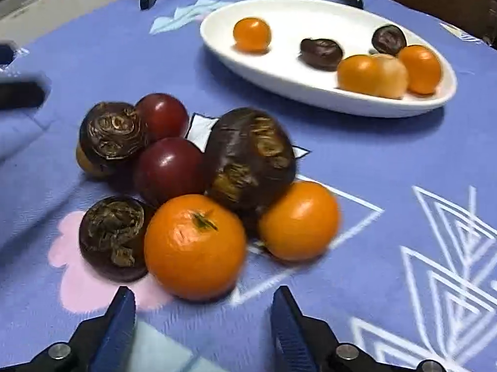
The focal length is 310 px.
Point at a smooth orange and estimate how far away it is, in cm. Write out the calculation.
Location: (196, 243)
Edges: (147, 228), (241, 266)
Apparent size = √((241 − 147)² + (266 − 228)²) = 101 px
True size ≈ 4.1 cm
Depth = focal length × true size / apparent size = 310 × 4.1 / 101 = 12.6 cm
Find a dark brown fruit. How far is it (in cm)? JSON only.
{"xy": [113, 225], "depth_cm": 13.8}
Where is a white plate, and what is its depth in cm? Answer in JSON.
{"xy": [295, 18], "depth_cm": 30.9}
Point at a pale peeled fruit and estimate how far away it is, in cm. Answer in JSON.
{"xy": [393, 76], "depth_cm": 19.0}
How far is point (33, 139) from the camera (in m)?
0.230
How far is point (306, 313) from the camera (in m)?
0.128
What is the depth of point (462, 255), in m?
0.131
